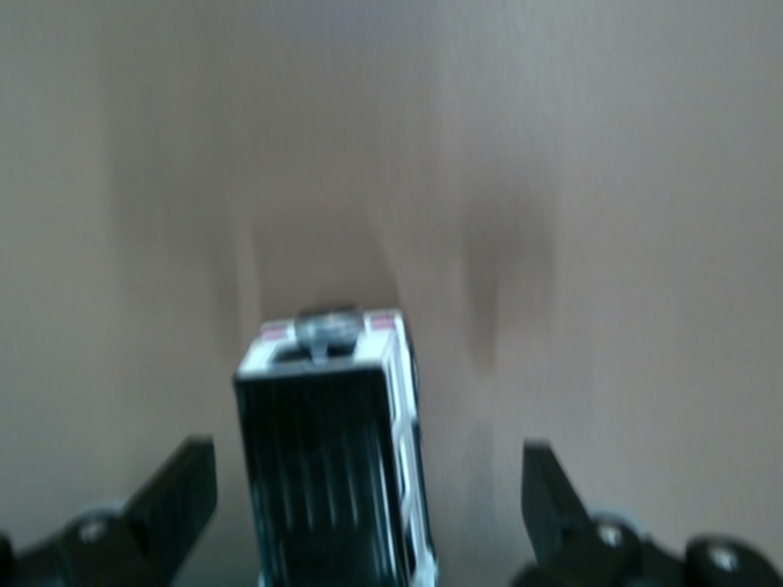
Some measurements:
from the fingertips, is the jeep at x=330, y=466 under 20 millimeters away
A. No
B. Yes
A
